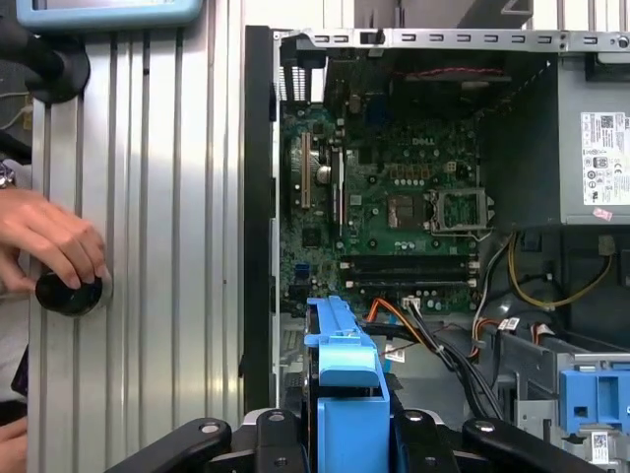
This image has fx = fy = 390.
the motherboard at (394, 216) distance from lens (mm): 456
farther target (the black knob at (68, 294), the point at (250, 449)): black knob at (68, 294)
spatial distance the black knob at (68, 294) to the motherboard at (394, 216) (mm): 370
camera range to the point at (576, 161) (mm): 320
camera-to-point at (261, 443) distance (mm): 95
